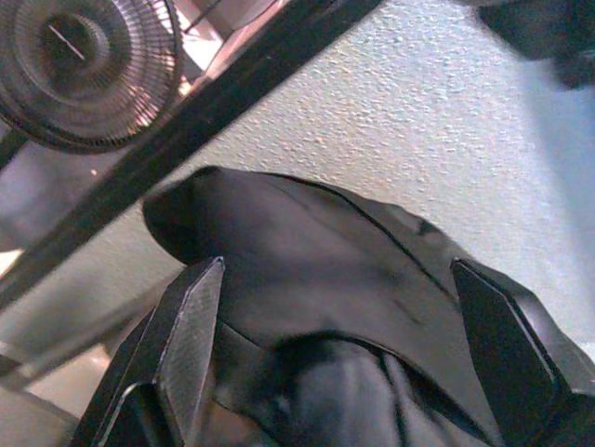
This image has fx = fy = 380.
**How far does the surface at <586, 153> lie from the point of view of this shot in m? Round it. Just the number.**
0.38

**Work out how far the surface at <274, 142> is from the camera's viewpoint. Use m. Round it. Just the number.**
0.38

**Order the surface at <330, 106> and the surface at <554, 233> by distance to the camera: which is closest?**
surface at <330, 106>

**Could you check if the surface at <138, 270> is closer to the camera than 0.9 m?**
Yes

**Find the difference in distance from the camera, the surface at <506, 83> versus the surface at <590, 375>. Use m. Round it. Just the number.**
0.28

